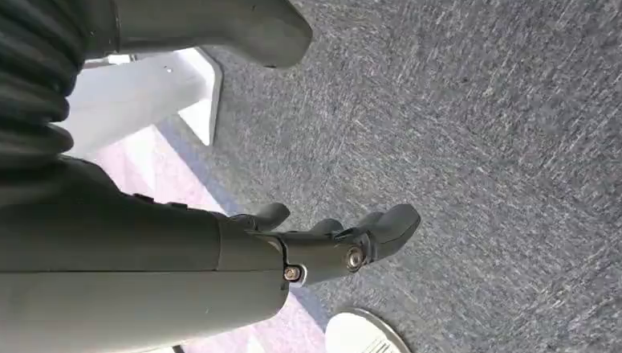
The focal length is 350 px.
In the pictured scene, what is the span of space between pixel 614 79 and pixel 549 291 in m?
0.344

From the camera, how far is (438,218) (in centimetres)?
67.8

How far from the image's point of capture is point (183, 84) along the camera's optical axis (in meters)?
1.070

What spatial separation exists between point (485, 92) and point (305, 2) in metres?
0.431

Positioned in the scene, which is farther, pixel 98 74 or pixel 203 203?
pixel 203 203

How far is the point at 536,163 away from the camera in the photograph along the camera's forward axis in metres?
0.523

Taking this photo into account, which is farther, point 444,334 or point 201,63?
point 201,63

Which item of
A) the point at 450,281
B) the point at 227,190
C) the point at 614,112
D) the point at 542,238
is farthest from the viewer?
the point at 227,190

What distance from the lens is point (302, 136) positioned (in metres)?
0.892

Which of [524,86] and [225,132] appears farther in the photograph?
[225,132]

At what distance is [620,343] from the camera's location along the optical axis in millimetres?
513

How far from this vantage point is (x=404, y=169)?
704 mm

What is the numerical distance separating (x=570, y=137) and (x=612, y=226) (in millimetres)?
140

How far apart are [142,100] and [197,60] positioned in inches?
8.97

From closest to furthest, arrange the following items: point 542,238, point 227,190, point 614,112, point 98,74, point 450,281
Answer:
point 614,112 → point 542,238 → point 450,281 → point 98,74 → point 227,190

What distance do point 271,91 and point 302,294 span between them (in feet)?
2.138

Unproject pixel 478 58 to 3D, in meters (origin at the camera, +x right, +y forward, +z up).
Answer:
(0.265, 0.540, 0.187)

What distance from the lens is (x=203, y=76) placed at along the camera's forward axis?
3.634ft

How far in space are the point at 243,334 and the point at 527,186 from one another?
56.27 inches

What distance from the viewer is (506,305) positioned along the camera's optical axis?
0.628 metres

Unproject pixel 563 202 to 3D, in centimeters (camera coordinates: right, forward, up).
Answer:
(38.4, 51.1, -3.9)

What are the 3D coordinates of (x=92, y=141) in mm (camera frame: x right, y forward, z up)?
(-568, 915, 90)

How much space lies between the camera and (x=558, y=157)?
49.9 cm
